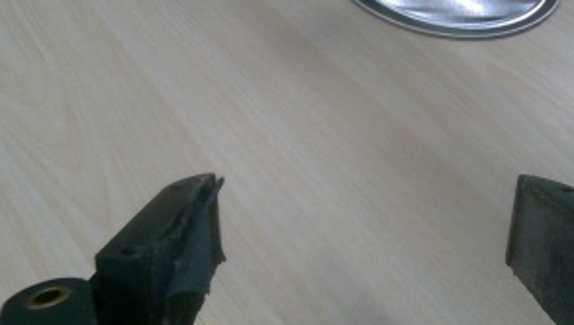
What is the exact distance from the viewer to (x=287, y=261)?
0.529 feet

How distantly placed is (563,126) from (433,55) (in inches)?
2.85

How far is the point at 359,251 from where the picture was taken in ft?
0.53

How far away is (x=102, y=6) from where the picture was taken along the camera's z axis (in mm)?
244

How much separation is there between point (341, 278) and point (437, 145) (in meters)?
0.08

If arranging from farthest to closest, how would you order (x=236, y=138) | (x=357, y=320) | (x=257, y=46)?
(x=257, y=46) → (x=236, y=138) → (x=357, y=320)

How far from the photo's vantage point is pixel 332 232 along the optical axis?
167 mm

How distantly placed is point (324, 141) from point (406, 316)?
81 millimetres

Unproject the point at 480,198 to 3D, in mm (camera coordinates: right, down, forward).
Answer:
(82, 15, 173)

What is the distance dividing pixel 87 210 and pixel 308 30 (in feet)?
0.46

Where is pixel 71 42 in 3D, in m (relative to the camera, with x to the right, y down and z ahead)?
(-0.110, -0.062, 0.229)

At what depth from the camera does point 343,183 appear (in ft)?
0.59

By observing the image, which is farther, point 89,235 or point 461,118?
point 461,118

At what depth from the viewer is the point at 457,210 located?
171mm

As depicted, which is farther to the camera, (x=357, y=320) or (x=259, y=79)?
(x=259, y=79)

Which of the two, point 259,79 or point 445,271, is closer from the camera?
point 445,271

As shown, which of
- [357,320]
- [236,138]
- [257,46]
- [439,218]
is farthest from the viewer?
[257,46]

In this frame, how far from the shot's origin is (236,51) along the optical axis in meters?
0.22

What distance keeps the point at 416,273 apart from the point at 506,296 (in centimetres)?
3.4

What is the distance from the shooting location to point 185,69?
0.22 metres

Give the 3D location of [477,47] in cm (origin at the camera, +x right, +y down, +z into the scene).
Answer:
(10.3, -6.2, 22.3)

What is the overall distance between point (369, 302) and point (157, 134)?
0.12m

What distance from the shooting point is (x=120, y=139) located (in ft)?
0.64
